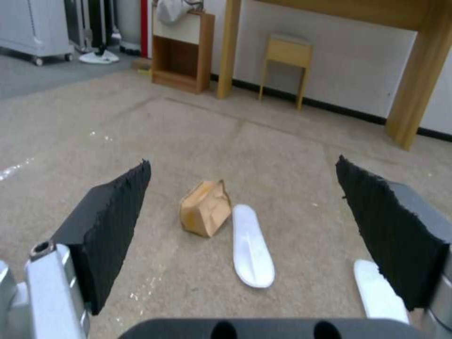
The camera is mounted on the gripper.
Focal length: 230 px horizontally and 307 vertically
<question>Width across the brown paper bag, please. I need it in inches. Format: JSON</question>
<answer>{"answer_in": 6.3}</answer>
